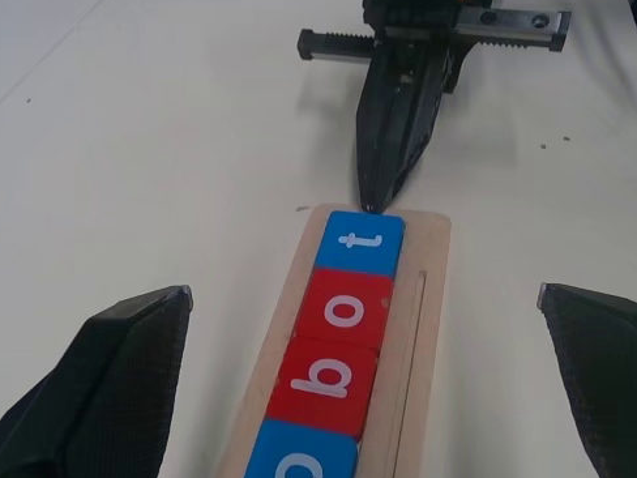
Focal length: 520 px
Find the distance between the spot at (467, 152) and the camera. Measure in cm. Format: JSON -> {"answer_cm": 27.5}
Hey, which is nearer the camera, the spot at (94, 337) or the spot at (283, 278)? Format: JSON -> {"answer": "spot at (94, 337)"}
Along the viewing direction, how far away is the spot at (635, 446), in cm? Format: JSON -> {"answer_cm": 7.2}
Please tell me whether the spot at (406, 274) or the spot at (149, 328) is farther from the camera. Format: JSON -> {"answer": "spot at (406, 274)"}
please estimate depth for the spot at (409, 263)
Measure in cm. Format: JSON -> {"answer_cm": 22.9}
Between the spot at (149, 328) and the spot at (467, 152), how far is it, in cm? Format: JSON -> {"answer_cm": 22.9}
